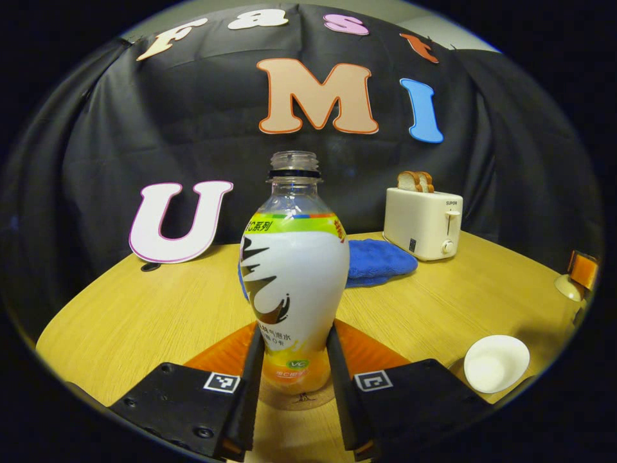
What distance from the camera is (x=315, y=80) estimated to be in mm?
437

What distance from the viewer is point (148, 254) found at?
14.66 inches

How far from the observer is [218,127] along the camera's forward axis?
45.5cm

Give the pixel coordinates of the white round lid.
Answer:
(496,363)

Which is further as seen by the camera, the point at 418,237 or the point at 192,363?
the point at 418,237

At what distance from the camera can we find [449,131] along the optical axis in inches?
21.93

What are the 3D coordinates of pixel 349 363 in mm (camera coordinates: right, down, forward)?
(22, 73, 81)

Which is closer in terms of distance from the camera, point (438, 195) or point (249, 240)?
point (249, 240)

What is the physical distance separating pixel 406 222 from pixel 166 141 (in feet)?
2.201

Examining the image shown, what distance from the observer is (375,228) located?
2.034 ft

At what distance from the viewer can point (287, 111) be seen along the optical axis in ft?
1.529

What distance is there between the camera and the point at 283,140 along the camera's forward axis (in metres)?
0.498

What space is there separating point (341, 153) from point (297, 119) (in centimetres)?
16.2

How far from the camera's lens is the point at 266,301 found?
0.295ft

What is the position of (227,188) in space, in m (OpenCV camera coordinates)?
(-0.215, -0.133, 0.506)

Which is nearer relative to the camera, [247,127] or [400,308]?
[400,308]

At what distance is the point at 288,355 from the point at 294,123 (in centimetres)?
56.0

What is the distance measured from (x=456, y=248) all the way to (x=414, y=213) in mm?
134

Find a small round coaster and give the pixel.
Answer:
(299, 399)
